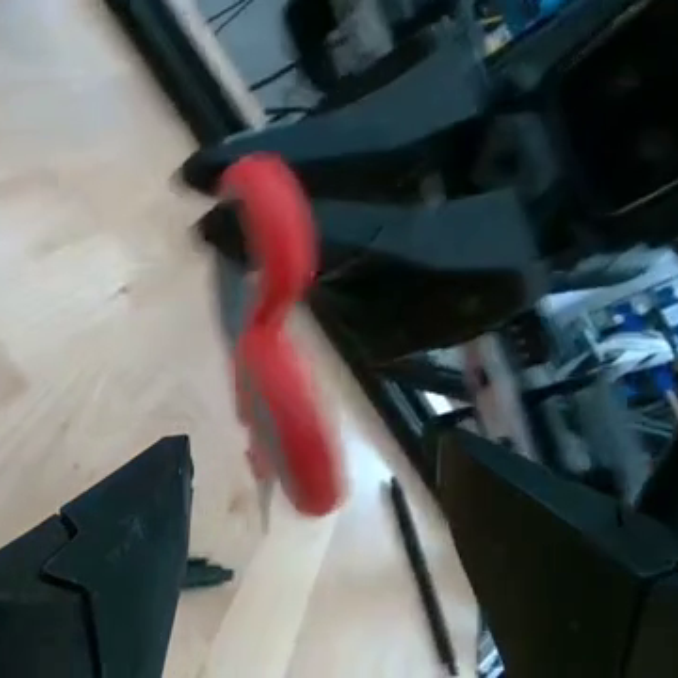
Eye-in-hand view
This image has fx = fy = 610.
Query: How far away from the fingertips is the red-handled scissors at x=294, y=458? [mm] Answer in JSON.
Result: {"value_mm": 8}
